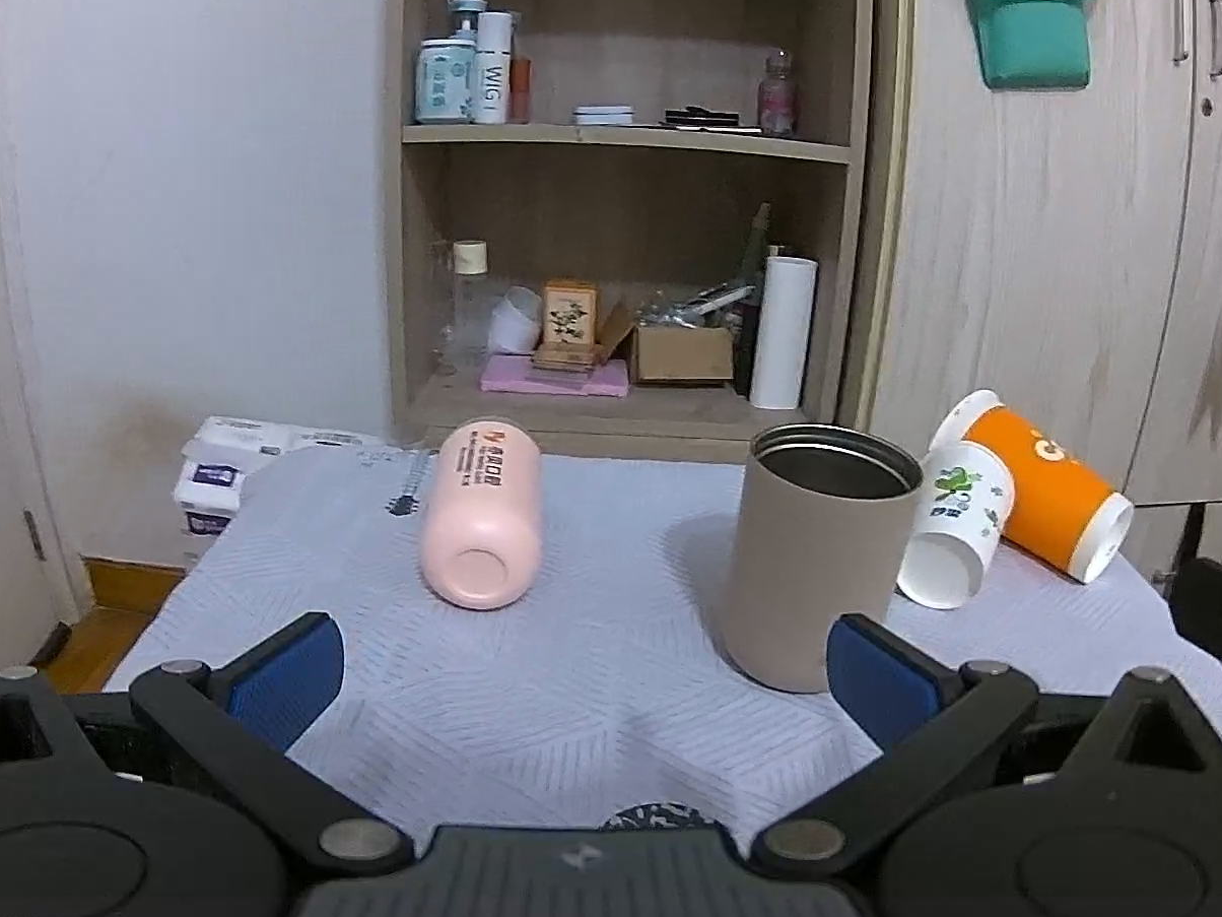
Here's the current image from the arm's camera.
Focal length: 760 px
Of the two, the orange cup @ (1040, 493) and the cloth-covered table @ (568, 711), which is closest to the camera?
Closer: the cloth-covered table
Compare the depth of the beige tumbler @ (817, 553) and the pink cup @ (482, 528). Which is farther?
Looks like the pink cup.
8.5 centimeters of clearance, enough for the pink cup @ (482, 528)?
yep
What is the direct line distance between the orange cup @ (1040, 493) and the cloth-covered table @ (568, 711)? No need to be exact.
They're about 32 centimeters apart.
